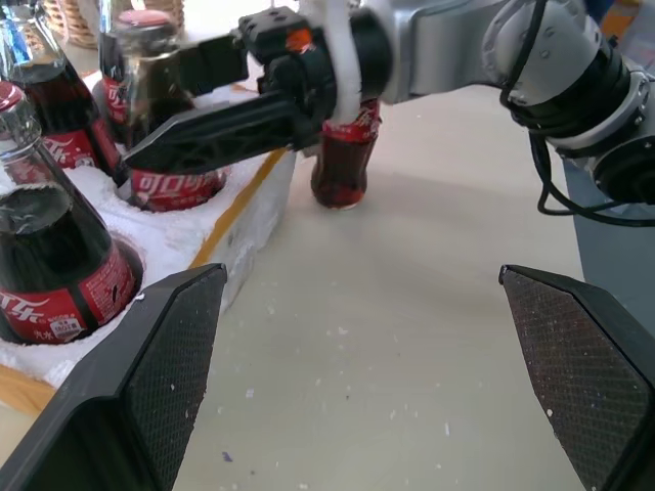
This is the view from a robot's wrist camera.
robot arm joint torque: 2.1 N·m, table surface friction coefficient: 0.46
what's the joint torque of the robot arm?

the robot arm's joint torque is 2.1 N·m.

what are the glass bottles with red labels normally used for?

they're used for holding a soft drink that people can drink.

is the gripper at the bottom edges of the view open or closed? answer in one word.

open

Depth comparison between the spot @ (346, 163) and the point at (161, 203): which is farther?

the spot @ (346, 163)

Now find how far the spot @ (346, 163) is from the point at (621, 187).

about 19.9 cm

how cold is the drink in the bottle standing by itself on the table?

can't tell from a photo

